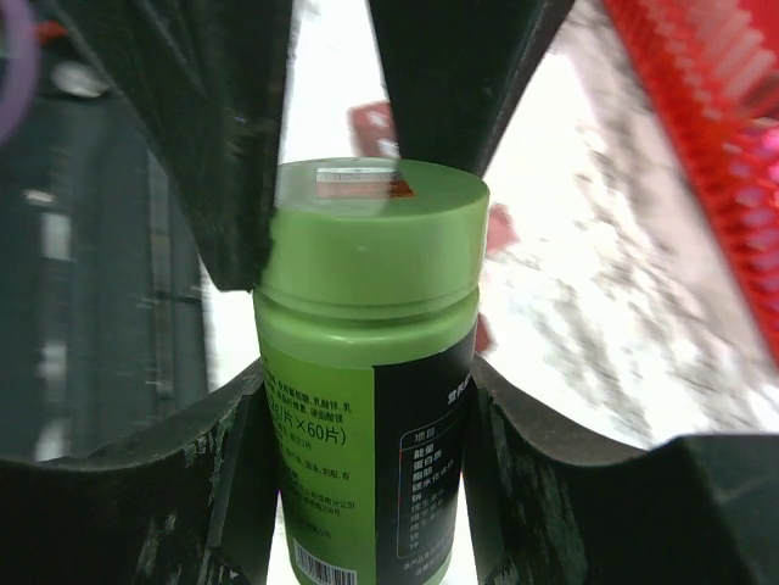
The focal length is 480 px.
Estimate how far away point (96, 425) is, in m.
0.299
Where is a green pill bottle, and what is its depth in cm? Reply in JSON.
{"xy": [366, 299], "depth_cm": 8.1}
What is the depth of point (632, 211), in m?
0.357
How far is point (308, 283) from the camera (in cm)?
8.2
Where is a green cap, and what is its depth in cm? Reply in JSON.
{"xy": [380, 237], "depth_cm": 7.7}
